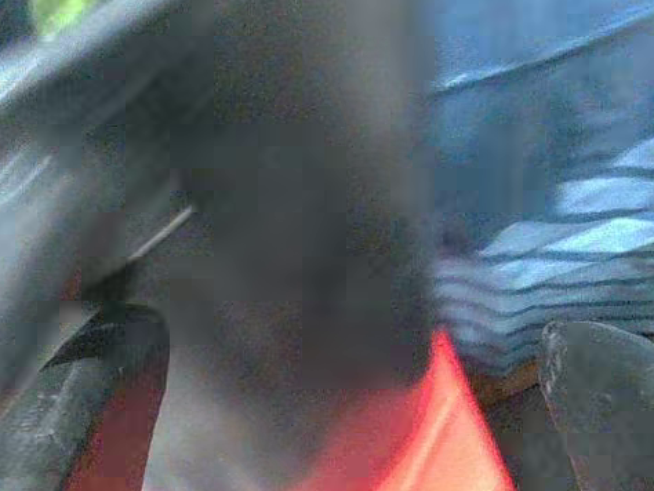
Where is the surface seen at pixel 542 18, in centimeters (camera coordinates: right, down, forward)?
(13.4, -14.1, 35.5)

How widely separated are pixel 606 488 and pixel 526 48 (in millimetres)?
338

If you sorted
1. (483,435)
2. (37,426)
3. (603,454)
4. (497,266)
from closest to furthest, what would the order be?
1. (37,426)
2. (603,454)
3. (483,435)
4. (497,266)

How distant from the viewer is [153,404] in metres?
0.084

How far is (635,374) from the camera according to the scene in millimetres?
74

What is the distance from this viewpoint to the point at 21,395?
6.4 centimetres

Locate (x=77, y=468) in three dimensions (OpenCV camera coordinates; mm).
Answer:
(-28, 25, 58)

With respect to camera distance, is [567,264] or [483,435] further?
[567,264]

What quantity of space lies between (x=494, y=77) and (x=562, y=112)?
0.066m

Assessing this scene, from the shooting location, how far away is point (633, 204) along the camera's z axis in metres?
0.489

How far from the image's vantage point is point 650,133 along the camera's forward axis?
1.437 ft

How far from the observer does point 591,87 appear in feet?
1.298

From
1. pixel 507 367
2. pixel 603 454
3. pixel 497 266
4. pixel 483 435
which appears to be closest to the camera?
pixel 603 454

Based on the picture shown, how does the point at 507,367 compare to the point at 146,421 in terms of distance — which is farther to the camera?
the point at 507,367

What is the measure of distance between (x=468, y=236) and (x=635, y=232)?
0.558 feet

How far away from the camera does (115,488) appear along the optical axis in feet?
0.221

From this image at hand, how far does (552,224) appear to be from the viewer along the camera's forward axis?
47.9 centimetres

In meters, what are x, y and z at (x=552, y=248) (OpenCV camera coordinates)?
(0.201, 0.004, 0.502)

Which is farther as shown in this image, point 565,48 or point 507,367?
point 507,367

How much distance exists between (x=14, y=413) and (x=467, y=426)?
11.82 inches

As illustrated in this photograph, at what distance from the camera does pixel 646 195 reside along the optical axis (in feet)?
1.591

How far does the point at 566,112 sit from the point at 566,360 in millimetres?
355

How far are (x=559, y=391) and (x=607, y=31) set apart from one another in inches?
13.93
